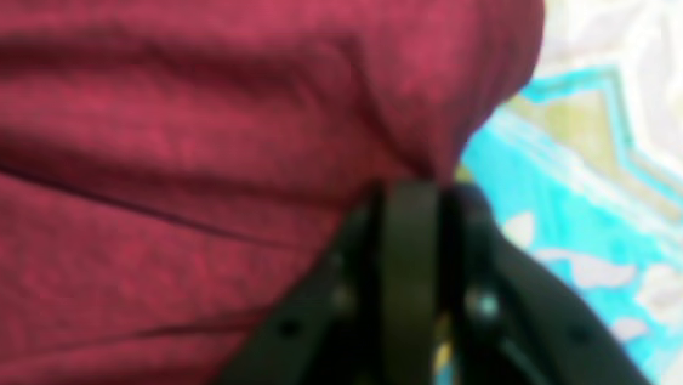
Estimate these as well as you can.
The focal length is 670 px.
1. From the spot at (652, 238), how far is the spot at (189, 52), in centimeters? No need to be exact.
10
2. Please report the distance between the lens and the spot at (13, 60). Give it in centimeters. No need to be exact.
16
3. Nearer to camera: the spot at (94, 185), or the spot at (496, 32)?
spot at (496, 32)
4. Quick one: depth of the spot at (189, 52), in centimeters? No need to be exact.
15
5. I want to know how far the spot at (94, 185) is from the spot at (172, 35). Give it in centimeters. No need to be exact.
4
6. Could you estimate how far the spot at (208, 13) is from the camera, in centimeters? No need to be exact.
15
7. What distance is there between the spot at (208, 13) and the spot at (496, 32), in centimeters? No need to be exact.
6
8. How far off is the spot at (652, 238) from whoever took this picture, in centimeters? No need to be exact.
14
